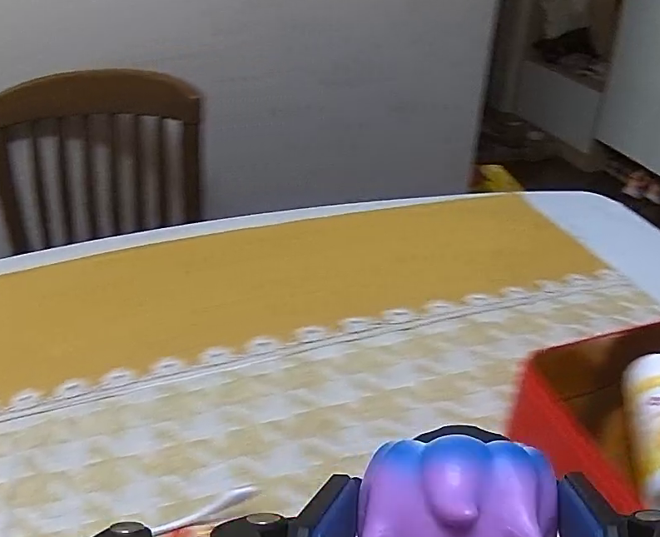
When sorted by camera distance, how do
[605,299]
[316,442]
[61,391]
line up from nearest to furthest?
[316,442] → [61,391] → [605,299]

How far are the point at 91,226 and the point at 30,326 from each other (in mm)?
739

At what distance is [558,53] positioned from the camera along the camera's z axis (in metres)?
2.86

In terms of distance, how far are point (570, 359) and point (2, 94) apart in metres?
1.04

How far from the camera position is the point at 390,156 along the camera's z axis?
1.40m

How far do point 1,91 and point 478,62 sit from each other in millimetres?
1015

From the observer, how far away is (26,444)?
0.35 metres

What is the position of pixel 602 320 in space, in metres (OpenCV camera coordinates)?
(0.220, 0.040, 0.474)

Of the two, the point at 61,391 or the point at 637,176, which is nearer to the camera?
the point at 61,391

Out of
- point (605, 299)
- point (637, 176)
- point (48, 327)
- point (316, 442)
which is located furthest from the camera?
point (637, 176)

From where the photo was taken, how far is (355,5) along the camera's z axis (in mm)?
1188

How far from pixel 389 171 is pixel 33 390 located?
112.2 centimetres

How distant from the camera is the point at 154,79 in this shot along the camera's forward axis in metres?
0.98

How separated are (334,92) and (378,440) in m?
1.02

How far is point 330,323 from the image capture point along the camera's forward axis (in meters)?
0.46

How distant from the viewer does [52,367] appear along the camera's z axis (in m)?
0.41

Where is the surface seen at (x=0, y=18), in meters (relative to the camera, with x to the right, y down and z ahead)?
(-0.611, -0.454, 0.947)

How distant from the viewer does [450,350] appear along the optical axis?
0.44 m

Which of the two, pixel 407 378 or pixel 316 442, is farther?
pixel 407 378

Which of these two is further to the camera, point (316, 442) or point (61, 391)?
point (61, 391)

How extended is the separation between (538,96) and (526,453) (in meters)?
3.11

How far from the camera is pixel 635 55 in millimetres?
2277

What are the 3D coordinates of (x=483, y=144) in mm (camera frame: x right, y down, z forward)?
(693, -585, 2807)
